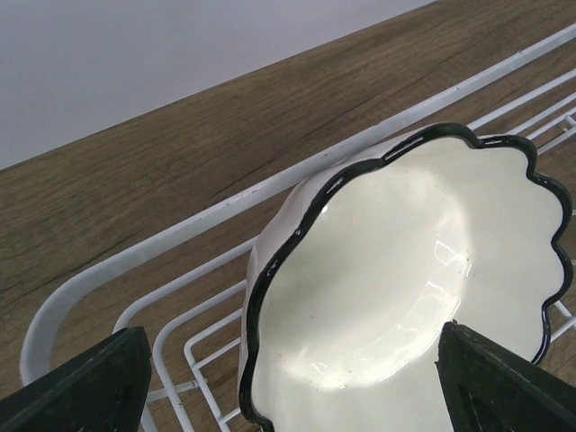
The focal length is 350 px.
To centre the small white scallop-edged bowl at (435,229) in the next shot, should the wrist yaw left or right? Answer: right
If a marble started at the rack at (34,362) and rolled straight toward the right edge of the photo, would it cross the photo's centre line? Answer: yes
